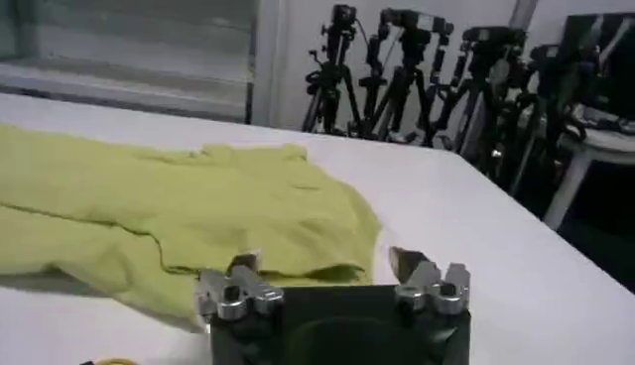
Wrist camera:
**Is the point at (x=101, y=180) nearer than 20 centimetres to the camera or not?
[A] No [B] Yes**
[A] No

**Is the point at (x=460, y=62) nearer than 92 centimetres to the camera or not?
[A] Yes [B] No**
[B] No

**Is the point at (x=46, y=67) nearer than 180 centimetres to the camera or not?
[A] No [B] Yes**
[B] Yes

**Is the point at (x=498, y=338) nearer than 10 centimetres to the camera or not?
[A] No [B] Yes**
[A] No

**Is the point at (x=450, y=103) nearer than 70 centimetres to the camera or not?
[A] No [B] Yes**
[A] No

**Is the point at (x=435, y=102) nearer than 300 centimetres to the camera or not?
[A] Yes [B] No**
[A] Yes

